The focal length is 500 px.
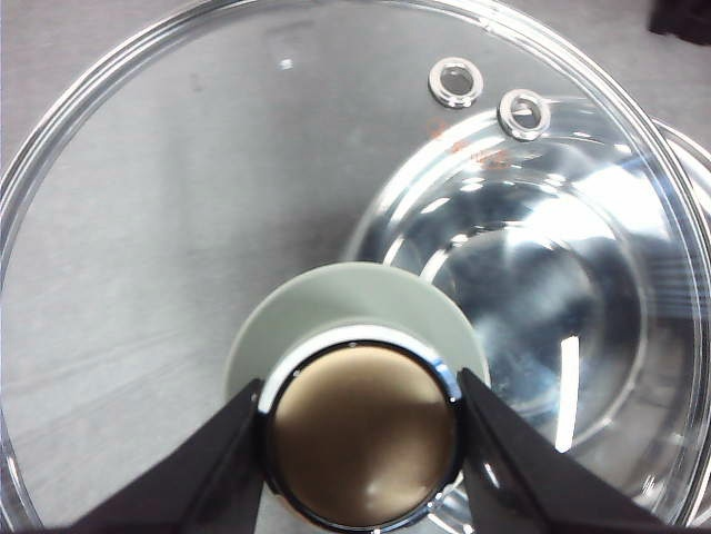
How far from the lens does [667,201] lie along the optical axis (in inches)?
6.56

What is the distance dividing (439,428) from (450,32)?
392mm

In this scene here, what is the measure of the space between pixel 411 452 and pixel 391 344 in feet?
0.07

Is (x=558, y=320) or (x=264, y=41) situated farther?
(x=264, y=41)

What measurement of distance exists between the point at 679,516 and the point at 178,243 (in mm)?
352

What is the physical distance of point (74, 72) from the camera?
1.318ft

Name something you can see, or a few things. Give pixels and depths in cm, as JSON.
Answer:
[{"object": "knob", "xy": [356, 367], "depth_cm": 10.4}]

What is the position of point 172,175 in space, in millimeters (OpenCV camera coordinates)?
(-150, -73, 398)

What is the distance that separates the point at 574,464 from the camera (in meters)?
0.08

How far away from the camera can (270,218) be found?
15.70 inches

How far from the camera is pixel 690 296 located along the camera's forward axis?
0.18 meters

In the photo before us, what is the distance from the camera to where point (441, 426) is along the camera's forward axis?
10.4cm

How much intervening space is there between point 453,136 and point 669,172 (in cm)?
17.9

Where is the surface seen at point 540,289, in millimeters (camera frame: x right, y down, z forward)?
(118, 15, 339)

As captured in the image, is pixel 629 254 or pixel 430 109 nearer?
pixel 629 254

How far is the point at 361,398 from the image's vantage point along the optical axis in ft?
0.34

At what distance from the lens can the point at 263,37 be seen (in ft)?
1.35

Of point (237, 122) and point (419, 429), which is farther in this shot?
point (237, 122)
